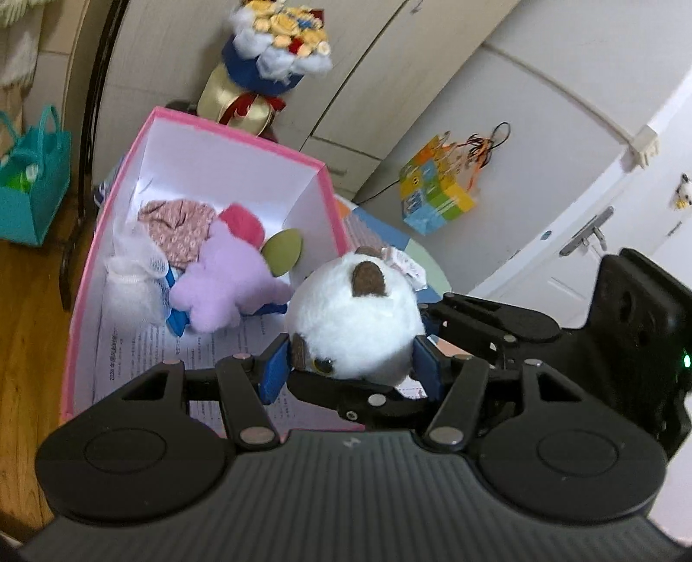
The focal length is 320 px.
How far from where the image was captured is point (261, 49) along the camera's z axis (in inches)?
19.53

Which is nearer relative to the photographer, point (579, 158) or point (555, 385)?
point (555, 385)

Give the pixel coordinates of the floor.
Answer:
(30, 345)

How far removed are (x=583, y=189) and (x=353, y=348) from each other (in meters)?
0.791

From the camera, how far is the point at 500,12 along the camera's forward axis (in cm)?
76.7

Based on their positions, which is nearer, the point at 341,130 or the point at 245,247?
the point at 245,247

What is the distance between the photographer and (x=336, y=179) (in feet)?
4.104

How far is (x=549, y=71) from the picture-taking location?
0.708 metres

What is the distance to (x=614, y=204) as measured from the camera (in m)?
0.682

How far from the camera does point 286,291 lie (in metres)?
0.312

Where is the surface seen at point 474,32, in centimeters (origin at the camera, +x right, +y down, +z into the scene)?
(42.9, -80.4, 83.0)

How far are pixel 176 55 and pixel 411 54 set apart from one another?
27.99 inches

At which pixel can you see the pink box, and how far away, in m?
(208,138), 0.290 m

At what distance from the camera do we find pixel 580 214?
689mm

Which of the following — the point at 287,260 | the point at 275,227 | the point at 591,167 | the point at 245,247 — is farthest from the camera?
the point at 591,167

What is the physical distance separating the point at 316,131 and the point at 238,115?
412 mm

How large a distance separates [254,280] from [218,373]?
190mm

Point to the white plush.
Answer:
(360, 319)

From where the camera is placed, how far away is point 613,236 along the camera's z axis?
2.681 ft

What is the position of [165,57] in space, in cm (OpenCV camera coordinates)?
(-48.6, -55.4, 61.9)
